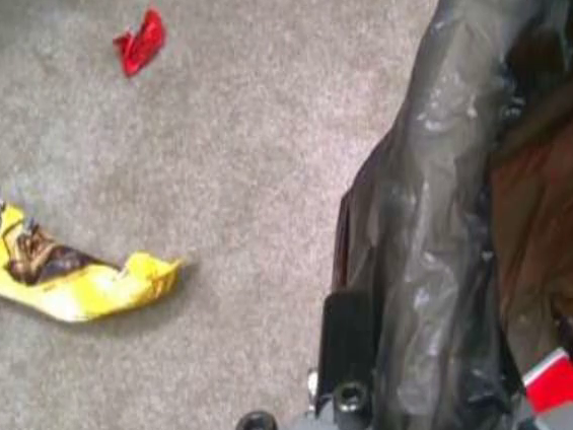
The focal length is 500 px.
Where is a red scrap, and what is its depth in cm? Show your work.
Position in the image: (138, 42)
Edge pixels: (120, 61), (162, 23)
Apparent size = √((162 − 120)² + (61 − 23)²) = 57 px
Actual size ≈ 6.5 cm
Distance = focal length × actual size / apparent size = 500 × 6.5 / 57 = 57.0 cm
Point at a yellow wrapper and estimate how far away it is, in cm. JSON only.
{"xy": [53, 264], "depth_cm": 39.4}
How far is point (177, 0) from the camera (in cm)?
64.8
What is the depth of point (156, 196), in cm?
49.4
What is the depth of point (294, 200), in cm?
49.8
